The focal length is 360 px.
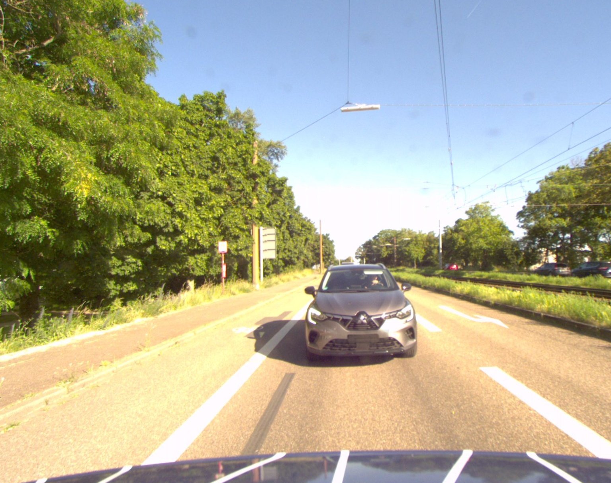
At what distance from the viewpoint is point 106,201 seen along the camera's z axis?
7369 millimetres

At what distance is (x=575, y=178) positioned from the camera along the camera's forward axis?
40203 millimetres

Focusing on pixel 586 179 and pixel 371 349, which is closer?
pixel 371 349

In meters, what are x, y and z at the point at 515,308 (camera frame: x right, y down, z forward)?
(6.43, 2.04, 10.27)

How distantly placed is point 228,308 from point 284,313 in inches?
116

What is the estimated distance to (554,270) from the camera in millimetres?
32992

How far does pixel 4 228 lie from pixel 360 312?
256 inches

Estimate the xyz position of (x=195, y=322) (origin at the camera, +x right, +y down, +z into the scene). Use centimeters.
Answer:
(-334, 256, 1158)

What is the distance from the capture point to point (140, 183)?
7983 mm

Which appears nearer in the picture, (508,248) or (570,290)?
(570,290)

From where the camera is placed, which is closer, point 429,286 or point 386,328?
point 386,328

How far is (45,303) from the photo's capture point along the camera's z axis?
15163mm

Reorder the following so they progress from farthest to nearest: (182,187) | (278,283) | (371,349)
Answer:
1. (278,283)
2. (182,187)
3. (371,349)

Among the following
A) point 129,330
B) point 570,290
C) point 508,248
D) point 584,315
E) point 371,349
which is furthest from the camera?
point 508,248

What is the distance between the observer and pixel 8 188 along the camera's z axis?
6976mm

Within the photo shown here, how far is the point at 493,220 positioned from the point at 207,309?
2502 inches

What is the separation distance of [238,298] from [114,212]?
13108 mm

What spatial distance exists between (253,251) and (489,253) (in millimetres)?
55055

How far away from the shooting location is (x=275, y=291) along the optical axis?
79.5 ft

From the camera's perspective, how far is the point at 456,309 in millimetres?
12197

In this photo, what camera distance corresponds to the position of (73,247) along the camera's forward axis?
955 centimetres

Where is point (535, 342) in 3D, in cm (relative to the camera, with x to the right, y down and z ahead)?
(472, 205, 678)

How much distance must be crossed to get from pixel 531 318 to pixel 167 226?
11.0m
